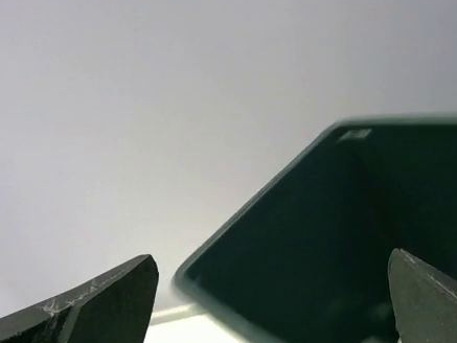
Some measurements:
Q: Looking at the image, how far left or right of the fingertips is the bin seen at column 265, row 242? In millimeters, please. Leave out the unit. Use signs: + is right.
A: -14
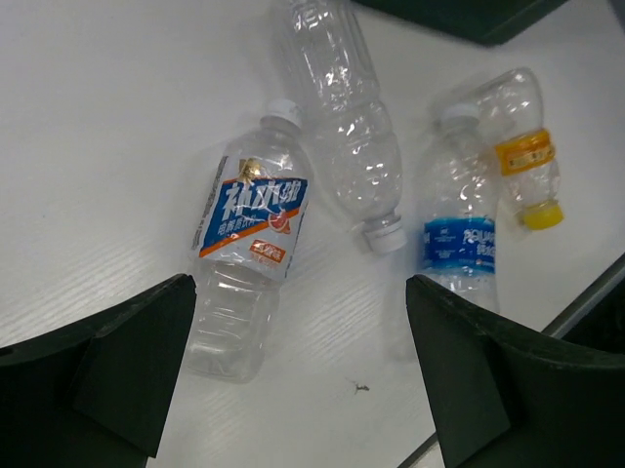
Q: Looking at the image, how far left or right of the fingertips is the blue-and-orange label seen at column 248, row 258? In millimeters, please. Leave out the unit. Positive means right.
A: -35
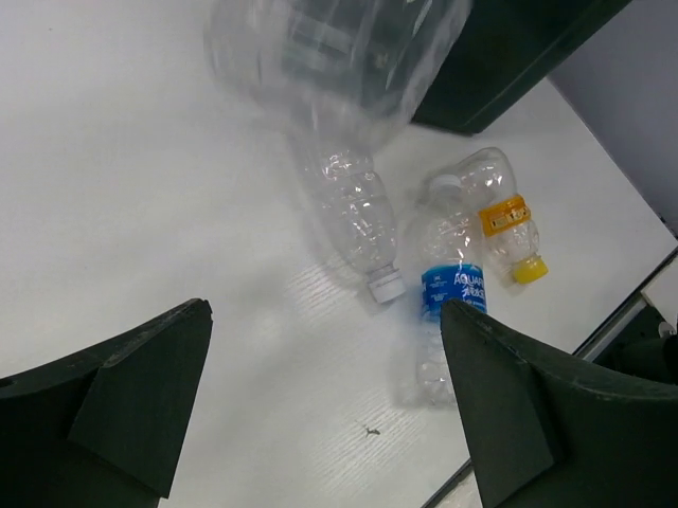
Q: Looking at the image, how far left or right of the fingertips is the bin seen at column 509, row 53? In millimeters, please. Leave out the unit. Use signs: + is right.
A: 164
